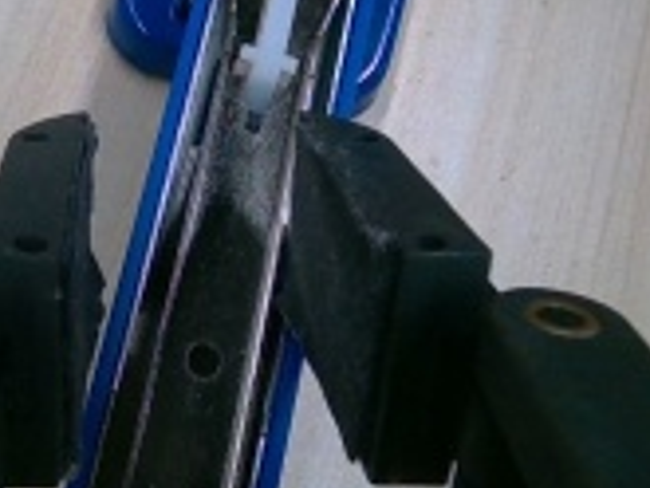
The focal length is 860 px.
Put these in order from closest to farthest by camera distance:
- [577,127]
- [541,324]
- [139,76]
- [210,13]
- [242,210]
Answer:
[541,324], [242,210], [210,13], [139,76], [577,127]

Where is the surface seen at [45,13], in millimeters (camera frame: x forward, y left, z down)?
(143, 49, -41)

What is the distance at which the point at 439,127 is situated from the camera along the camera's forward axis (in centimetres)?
16.2

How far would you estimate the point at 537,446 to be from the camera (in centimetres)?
6.9

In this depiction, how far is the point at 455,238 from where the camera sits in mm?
81

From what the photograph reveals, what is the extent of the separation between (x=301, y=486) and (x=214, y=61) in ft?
0.23

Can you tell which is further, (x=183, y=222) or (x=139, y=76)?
(x=139, y=76)

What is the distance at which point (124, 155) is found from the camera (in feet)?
0.47

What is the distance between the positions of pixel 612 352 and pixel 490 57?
0.10 m

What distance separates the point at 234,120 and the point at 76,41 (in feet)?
0.17

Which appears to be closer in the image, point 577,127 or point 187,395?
point 187,395

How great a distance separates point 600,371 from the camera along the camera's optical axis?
73mm

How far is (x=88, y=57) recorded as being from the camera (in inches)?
5.66

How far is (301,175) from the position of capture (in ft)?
0.32

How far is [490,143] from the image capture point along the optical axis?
16.5cm

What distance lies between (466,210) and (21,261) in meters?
0.10

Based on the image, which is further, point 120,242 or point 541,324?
point 120,242

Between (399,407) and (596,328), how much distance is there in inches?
0.71

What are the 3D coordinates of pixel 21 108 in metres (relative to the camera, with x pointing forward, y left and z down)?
(0.138, 0.051, -0.023)

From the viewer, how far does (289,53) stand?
120 mm

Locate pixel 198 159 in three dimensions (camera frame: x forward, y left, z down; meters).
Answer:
(0.103, 0.015, -0.010)

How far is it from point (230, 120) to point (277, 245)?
2.0cm

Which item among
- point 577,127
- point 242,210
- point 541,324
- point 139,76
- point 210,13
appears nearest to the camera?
point 541,324
